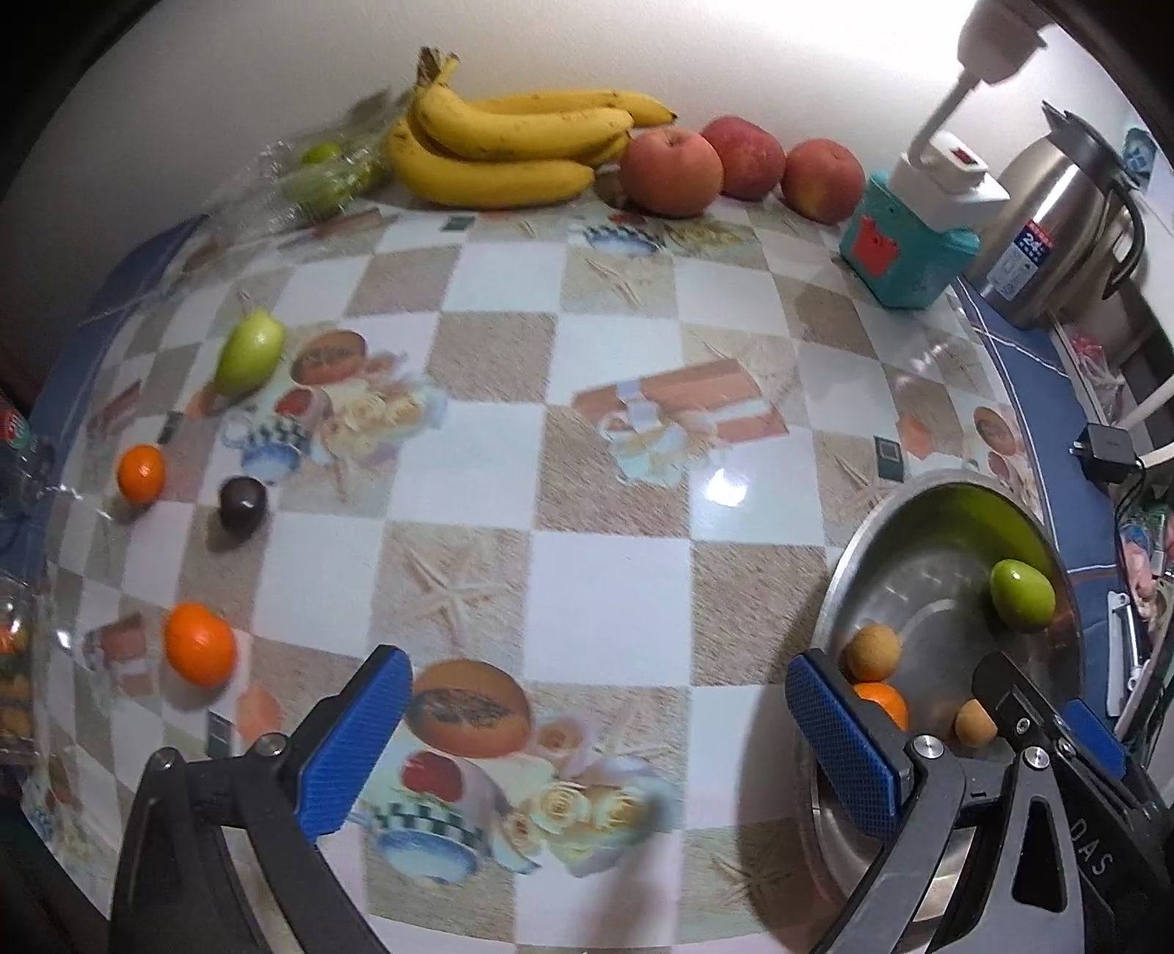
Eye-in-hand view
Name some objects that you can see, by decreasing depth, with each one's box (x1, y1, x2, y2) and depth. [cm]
1. red apple: [781, 139, 866, 225]; 25.5 cm
2. red apple: [701, 115, 787, 201]; 25.3 cm
3. yellow banana bunch: [385, 114, 594, 208]; 24.2 cm
4. green fruit: [281, 162, 358, 220]; 24.1 cm
5. red apple: [619, 127, 723, 217]; 23.1 cm
6. teal box: [839, 173, 980, 309]; 21.9 cm
7. metal bowl: [798, 470, 1082, 923]; 19.1 cm
8. green fruit: [214, 308, 285, 398]; 18.5 cm
9. small brown fruit: [845, 623, 902, 682]; 15.6 cm
10. red apple: [401, 751, 464, 804]; 15.1 cm
11. orange fruit: [854, 682, 909, 731]; 14.4 cm

